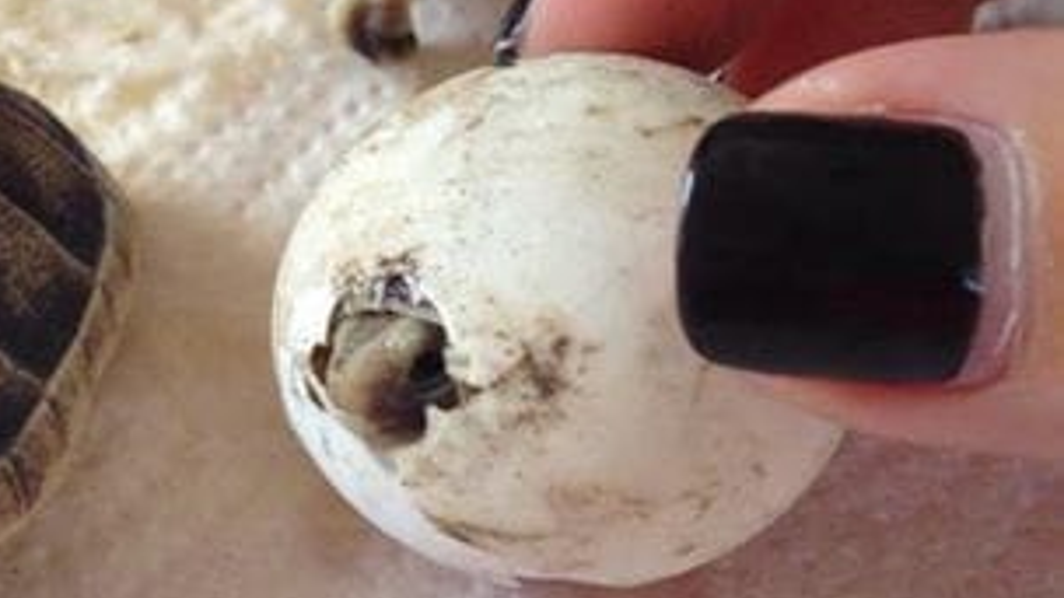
### how wide is the cracked eggshell at (540, 330), more than 4 cm? Write 1 for yes and 0 for no.
0

### Tell me how far into the scene the cracked eggshell at (540, 330) sits, measured from the camera. (in centimeters) Answer in a sentence.
That's 16.7 cm.

